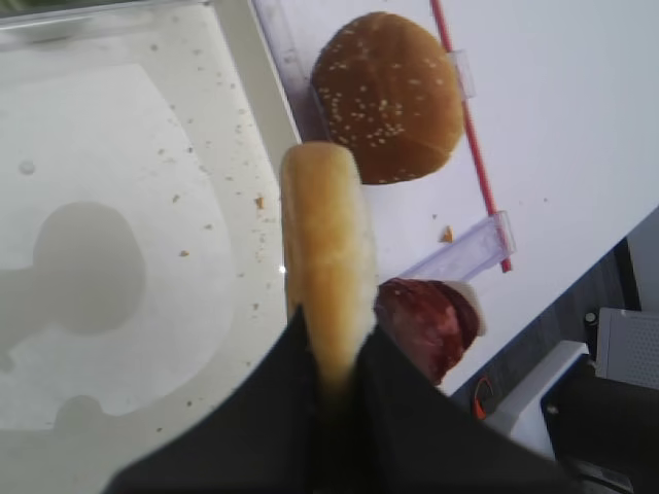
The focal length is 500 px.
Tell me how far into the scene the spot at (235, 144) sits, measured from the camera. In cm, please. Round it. 27 centimeters.
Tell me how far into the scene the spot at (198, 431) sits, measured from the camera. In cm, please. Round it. 7 centimeters.
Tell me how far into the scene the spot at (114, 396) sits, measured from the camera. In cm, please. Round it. 23 centimeters.
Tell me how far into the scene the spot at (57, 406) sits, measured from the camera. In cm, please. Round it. 22 centimeters.
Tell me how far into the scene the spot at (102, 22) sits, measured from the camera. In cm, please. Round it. 24 centimeters.
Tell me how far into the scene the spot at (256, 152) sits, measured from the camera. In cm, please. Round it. 28 centimeters.
